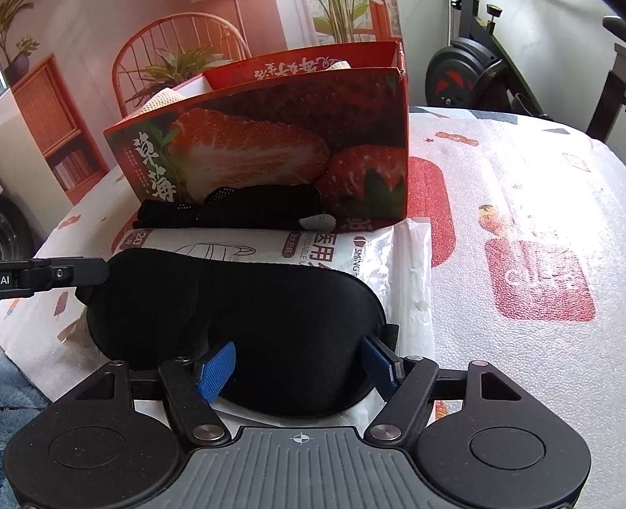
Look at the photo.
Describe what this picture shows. A black gripper is held over a black eye mask lying on plastic packaging, in front of a red strawberry-print box on a table with a white patterned cover.
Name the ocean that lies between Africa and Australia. The Indian Ocean
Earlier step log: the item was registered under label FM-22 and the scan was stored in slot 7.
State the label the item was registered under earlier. The item was registered under label FM-22.
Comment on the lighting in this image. Bright, with glare on the right side of the tablecloth.
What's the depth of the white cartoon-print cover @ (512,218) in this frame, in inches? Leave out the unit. 9
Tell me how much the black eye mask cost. I can't tell what the eye mask cost from a photo.
